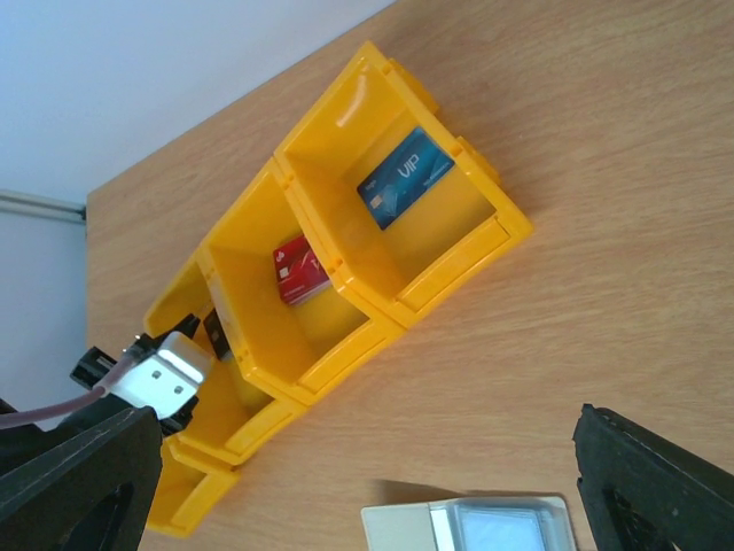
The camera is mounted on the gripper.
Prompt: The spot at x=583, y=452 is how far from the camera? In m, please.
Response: About 0.091 m.

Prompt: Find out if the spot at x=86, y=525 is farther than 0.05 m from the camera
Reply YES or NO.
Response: YES.

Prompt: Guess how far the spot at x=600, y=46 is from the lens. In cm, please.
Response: About 31.0 cm.

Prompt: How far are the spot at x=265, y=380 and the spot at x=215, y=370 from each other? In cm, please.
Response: About 14.5 cm.

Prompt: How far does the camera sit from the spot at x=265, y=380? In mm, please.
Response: About 378 mm.

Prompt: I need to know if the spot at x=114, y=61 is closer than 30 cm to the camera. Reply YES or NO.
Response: NO.

